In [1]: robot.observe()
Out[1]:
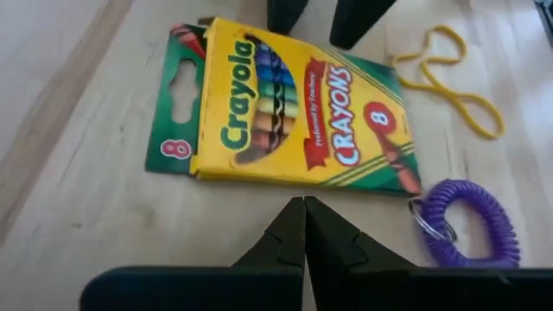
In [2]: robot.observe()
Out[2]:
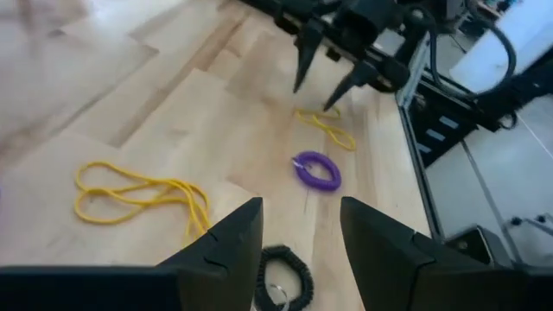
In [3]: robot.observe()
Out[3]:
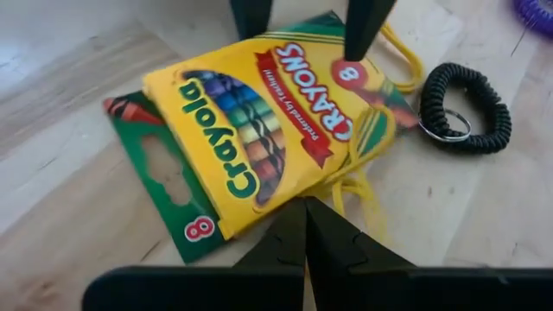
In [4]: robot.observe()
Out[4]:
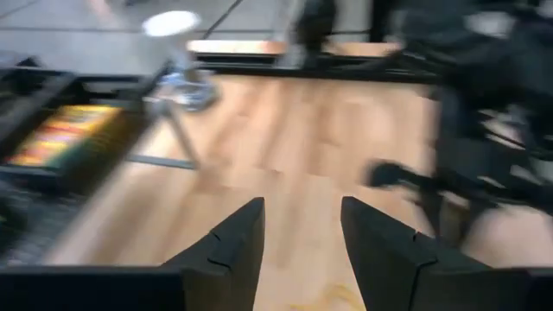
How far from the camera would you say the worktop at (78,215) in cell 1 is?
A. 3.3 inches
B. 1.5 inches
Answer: A
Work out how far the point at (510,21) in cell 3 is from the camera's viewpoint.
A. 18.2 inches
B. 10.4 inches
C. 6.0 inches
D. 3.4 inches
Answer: C
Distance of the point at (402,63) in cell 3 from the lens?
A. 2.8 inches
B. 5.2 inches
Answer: B
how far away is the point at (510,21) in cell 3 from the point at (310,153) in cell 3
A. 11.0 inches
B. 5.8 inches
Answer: B
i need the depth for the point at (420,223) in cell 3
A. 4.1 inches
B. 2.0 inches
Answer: A
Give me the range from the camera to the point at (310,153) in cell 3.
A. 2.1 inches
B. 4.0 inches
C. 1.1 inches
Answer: B
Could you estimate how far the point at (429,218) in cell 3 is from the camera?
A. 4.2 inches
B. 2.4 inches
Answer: A
